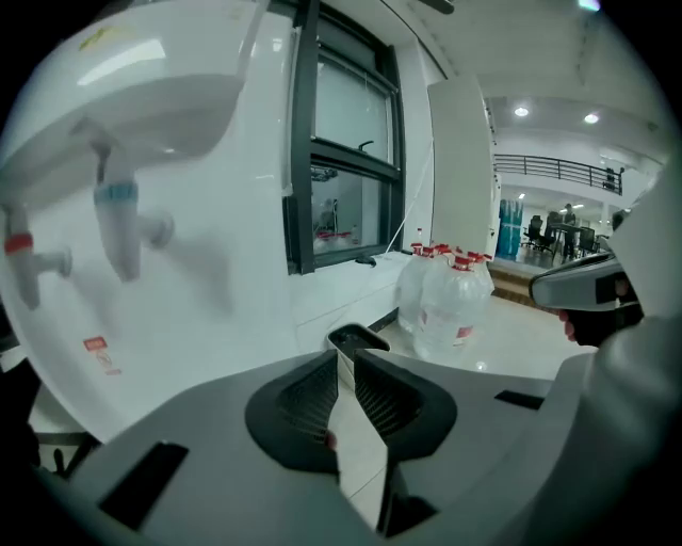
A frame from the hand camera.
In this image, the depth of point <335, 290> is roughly 677 millimeters.
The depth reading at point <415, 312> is 811 millimeters.
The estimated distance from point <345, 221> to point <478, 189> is 991 millimeters.
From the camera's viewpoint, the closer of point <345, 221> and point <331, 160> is point <331, 160>.
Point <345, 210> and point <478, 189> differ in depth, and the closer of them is point <478, 189>.
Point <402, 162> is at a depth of 1121 millimeters.
